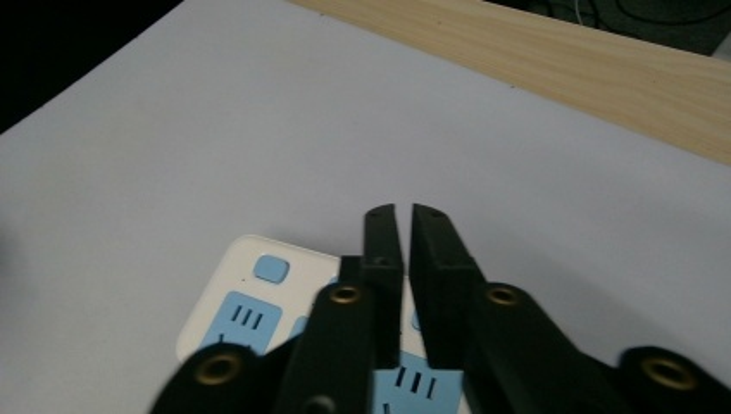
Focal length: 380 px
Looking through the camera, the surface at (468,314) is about 0.071 metres away.
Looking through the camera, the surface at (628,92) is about 0.236 metres away.
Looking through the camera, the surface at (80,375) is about 0.220 metres away.
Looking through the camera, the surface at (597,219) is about 0.184 metres away.
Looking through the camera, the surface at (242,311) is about 0.179 metres away.
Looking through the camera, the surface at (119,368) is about 0.215 metres away.
